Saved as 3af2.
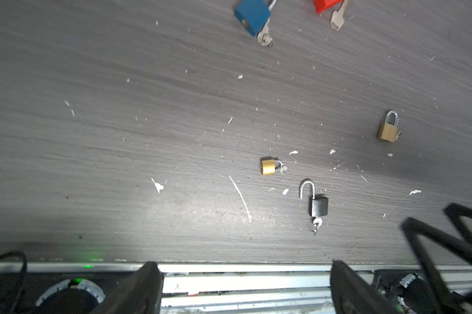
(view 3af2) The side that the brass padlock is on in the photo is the right.
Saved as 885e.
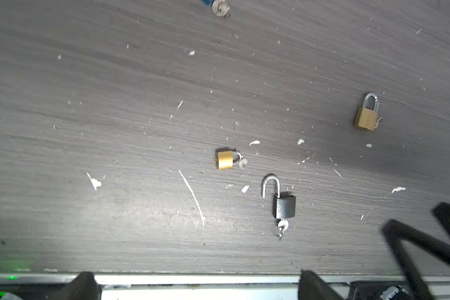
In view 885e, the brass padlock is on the right.
